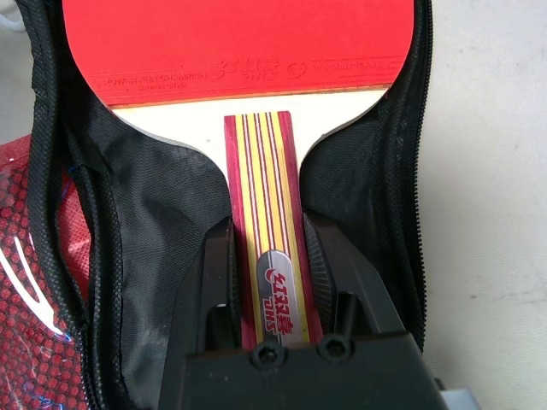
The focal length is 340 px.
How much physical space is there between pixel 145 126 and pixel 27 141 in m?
0.06

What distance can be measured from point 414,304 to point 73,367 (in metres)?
0.13

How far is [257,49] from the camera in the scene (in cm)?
13.2

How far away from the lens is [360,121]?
13.8 cm

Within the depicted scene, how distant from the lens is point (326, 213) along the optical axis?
0.13 metres

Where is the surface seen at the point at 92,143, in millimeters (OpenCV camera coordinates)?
(-78, -27, 148)

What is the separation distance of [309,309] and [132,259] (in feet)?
0.25

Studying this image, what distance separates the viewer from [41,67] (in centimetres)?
13.9

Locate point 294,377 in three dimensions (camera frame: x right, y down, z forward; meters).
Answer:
(0.005, 0.031, 0.059)

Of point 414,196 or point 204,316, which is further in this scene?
point 414,196

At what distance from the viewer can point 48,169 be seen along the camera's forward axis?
136 millimetres

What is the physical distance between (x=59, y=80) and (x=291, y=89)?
3.89 inches

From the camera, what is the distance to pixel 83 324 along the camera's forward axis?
5.09 inches

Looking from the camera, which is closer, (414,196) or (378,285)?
(378,285)

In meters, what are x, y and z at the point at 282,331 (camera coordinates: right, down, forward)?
(0.005, 0.043, 0.113)

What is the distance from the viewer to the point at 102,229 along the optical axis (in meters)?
0.14

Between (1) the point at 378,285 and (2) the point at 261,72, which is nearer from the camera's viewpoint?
(1) the point at 378,285

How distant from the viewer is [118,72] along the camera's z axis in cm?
12.8

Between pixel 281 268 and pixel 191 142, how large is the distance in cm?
5.7

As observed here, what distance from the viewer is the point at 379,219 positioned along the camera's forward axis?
135mm

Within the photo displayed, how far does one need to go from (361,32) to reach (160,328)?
14.3 centimetres
